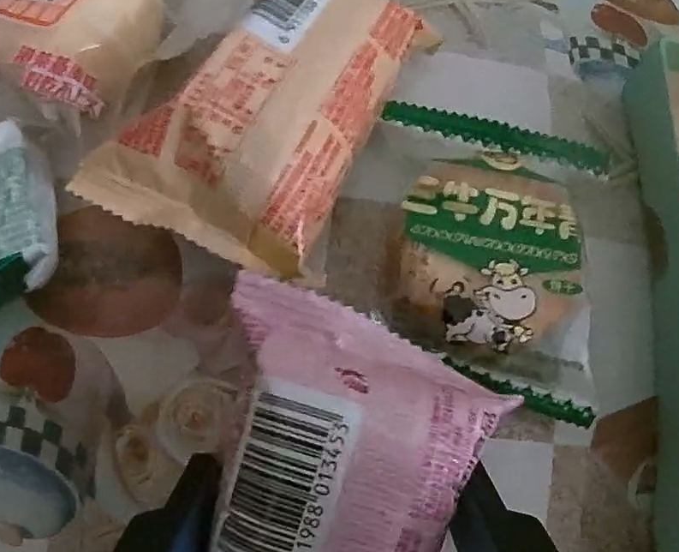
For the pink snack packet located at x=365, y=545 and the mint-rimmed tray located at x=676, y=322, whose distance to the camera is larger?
mint-rimmed tray
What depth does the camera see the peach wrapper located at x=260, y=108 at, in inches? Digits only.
4.4
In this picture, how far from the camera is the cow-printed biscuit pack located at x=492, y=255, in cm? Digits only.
12.2
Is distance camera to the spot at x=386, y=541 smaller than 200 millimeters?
Yes
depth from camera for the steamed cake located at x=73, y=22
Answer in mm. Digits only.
121
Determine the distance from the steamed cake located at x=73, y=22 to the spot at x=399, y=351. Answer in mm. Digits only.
123
